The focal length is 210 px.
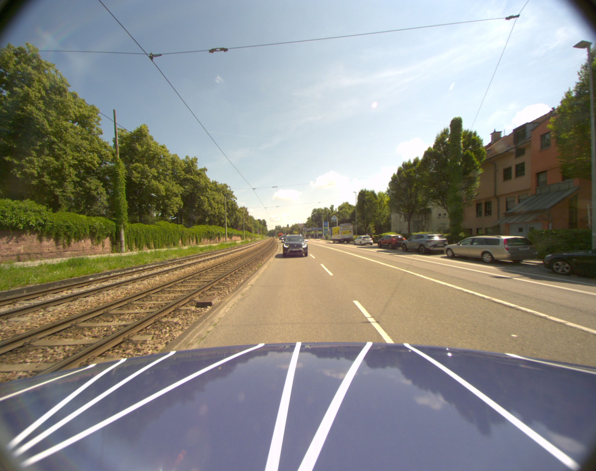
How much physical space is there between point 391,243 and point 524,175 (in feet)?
38.8

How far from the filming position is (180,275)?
30.7ft

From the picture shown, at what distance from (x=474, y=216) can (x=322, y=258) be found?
2041cm

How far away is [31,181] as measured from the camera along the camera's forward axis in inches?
575

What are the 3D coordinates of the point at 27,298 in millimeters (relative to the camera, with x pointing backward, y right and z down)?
(-6229, -8083, 1808)

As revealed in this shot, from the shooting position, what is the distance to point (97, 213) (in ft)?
124

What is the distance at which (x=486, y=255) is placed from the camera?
11.5 metres

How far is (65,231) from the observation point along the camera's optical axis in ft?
46.5

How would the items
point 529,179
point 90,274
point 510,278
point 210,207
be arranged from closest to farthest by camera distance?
point 510,278
point 90,274
point 529,179
point 210,207

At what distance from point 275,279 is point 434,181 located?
19.8 metres

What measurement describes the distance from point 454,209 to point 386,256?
8.83 m

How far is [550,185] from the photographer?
49.3ft

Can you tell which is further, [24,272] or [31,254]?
[31,254]

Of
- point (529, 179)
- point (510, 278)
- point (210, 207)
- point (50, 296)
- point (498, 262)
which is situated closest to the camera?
point (50, 296)

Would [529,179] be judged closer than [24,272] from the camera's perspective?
No

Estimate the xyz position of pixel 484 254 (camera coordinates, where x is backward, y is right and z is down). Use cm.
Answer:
(-1166, 1032, 95)

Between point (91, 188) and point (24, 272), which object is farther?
point (91, 188)

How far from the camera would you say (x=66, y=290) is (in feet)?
21.5

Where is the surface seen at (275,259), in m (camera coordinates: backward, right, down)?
(-14.88, -1.68, 1.54)

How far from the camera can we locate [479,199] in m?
22.5

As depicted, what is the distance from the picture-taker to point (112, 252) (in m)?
17.9

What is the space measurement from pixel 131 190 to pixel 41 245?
1311 cm

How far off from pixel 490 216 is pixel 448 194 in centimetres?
594
